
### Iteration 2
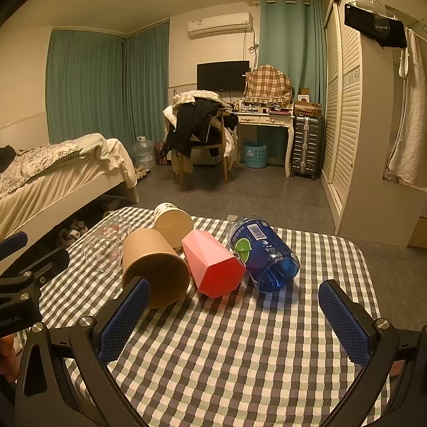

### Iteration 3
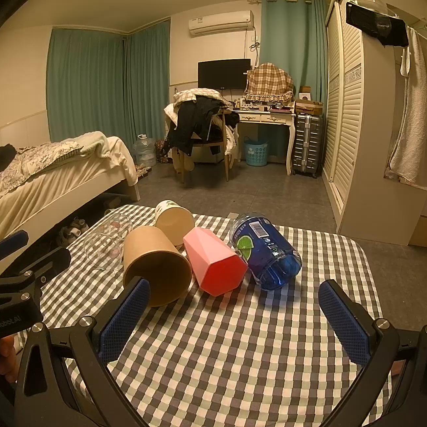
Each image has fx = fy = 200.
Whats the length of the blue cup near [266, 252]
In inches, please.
4.7 inches

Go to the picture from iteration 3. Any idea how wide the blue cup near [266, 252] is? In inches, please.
2.4 inches

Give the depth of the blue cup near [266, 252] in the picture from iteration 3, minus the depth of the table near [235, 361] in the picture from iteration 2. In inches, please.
2.7 inches

